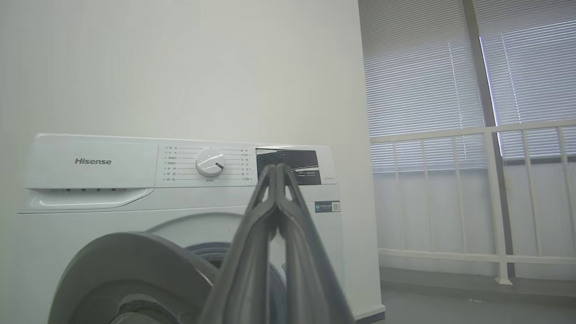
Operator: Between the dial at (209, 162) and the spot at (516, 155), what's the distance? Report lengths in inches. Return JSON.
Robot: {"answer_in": 76.0}
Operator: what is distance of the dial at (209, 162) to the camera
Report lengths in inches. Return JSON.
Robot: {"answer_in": 17.6}
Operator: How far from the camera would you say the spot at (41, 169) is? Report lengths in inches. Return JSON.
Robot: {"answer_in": 14.0}
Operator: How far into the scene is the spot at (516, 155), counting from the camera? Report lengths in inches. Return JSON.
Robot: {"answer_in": 56.0}
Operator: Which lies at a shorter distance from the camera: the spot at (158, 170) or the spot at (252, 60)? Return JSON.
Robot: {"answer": "spot at (158, 170)"}
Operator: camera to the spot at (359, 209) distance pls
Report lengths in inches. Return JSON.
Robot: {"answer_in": 50.7}
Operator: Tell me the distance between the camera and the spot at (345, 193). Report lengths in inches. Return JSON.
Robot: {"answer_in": 48.7}
